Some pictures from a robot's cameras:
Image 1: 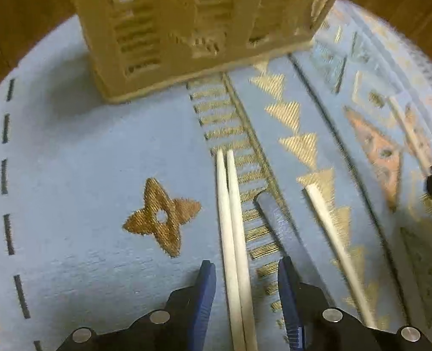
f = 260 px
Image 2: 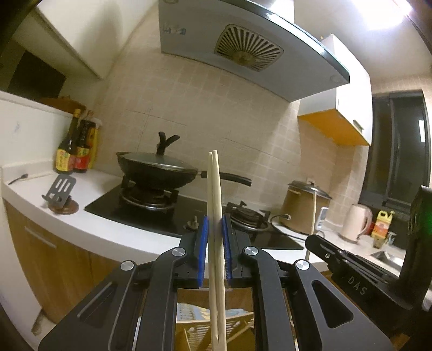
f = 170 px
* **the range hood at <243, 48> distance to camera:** 60.1 centimeters.
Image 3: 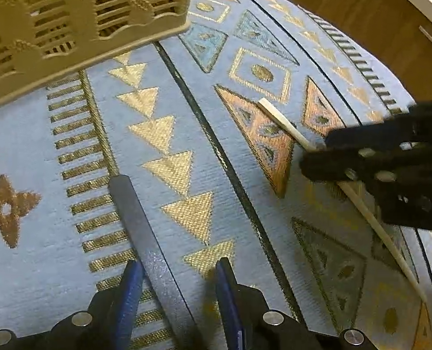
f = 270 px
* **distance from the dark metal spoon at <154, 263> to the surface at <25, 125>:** 12.0 centimeters.
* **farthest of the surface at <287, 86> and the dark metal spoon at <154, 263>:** The surface at <287, 86>.
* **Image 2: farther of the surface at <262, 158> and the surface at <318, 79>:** The surface at <262, 158>.
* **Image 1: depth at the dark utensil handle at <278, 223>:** 13.4 centimeters.
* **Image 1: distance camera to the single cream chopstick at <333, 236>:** 13.3 centimeters.
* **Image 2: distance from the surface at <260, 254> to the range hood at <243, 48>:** 84.3 centimeters.
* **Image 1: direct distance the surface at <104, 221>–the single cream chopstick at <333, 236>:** 12.5 centimeters.
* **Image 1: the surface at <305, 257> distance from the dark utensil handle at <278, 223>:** 2.4 centimeters.
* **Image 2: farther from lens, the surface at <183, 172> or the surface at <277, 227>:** The surface at <277, 227>.
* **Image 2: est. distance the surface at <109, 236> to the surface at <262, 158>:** 88.9 centimeters.
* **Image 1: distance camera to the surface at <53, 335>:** 10.0 centimeters.
